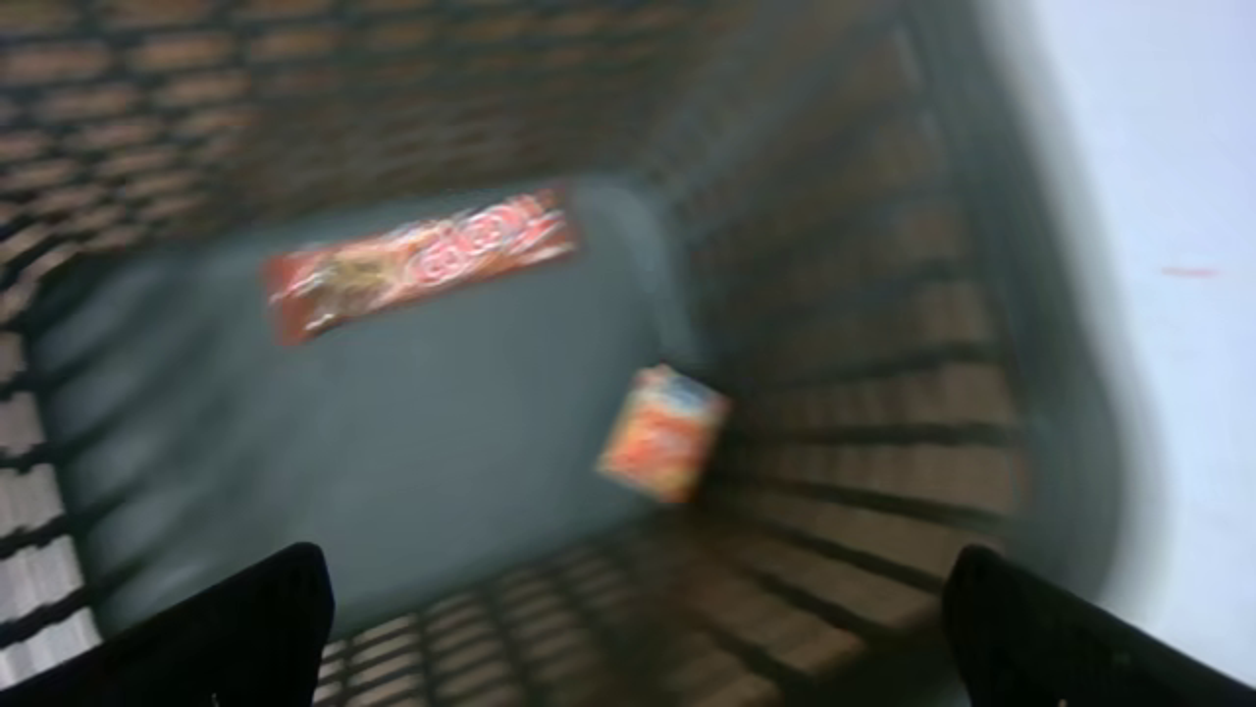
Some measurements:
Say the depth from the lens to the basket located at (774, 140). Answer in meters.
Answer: 0.330
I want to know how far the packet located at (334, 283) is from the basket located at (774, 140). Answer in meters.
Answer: 0.253
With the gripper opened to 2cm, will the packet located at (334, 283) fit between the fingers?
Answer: no
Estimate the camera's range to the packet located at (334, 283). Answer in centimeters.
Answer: 35.8
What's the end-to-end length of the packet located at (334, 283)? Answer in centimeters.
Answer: 17.9
